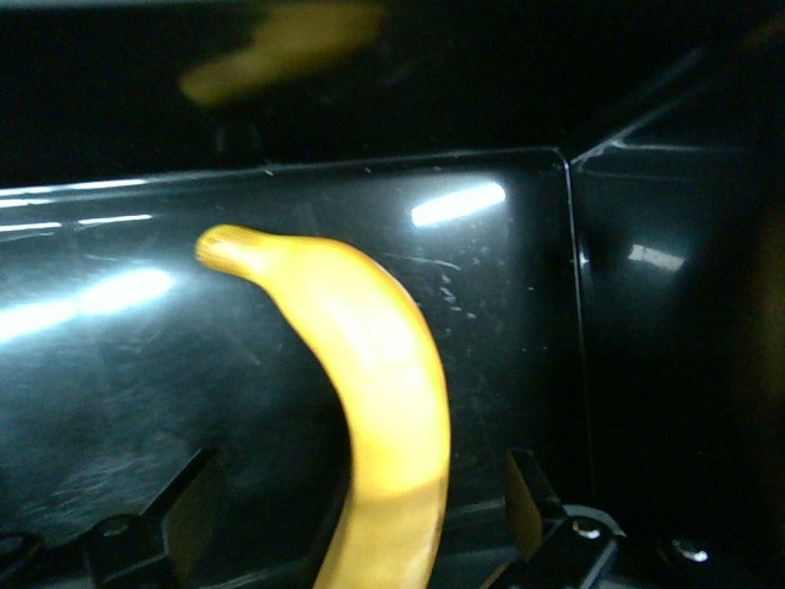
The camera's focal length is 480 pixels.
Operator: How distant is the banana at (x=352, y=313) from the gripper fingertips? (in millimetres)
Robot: About 59 millimetres.
